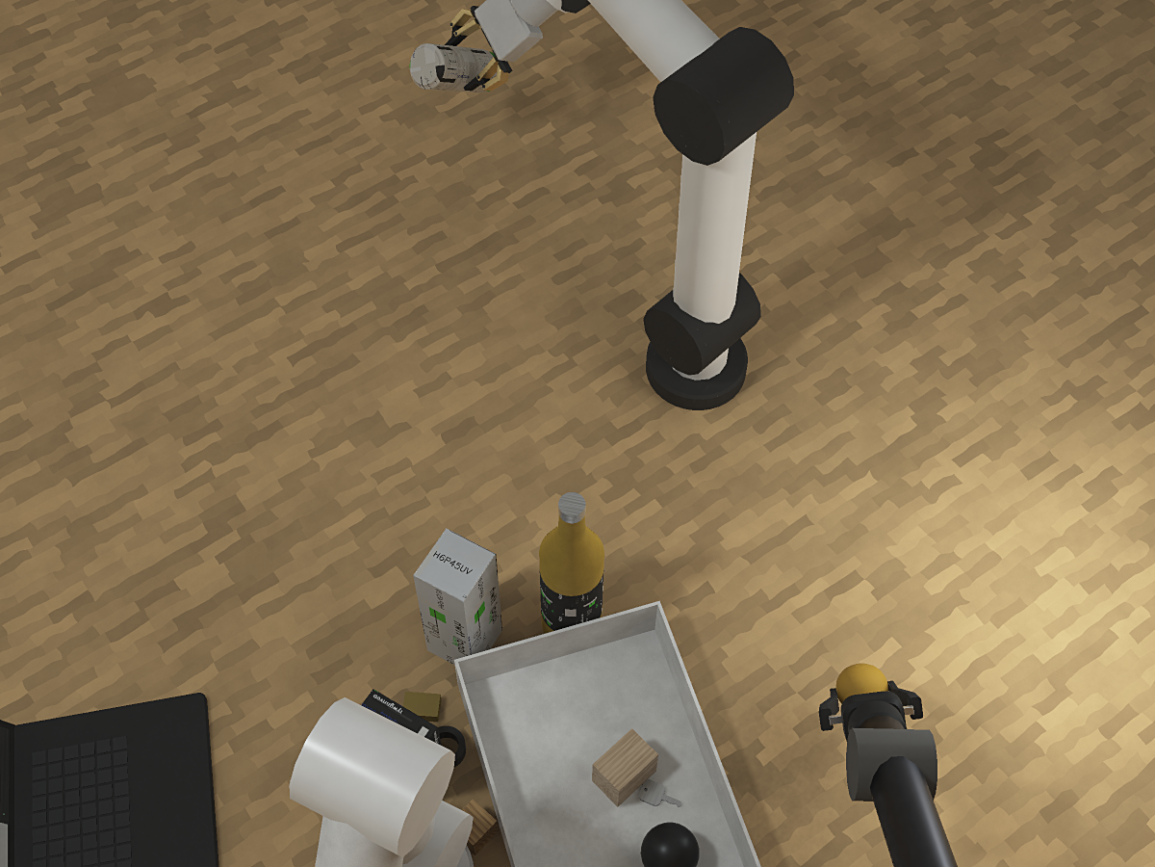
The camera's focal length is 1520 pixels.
Taking depth into account, the bottle at (571, 568) and the key at (655, 794) are 0.3 meters apart.
Point (857, 759) has a depth from the camera of 1.5 meters.
The block at (423, 704) is at a depth of 1.8 meters.
The range from the camera to point (730, 865) is 1.8 meters.
The bottle at (571, 568) has a depth from the camera of 1.7 meters.
The key at (655, 794) appears at a camera distance of 1.8 meters.
Point (551, 725) sits 1.8 meters from the camera.
The vector from the block at (423, 704) to point (857, 759) has a length of 0.6 meters.
